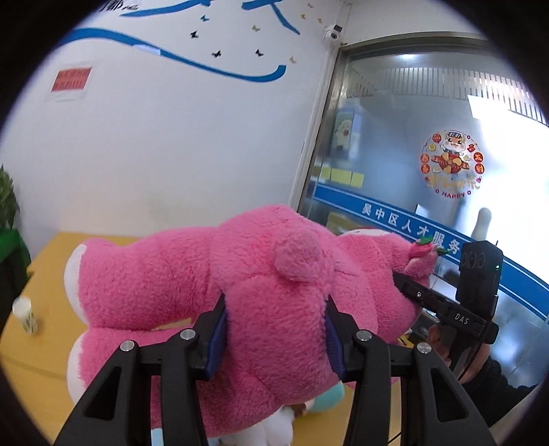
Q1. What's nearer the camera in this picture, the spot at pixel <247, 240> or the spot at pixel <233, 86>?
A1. the spot at pixel <247, 240>

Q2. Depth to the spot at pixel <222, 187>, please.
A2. roughly 977 millimetres

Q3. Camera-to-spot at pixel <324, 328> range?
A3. roughly 96 millimetres

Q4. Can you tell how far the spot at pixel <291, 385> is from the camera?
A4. roughly 88 millimetres

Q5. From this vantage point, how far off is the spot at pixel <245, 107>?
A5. roughly 869 millimetres

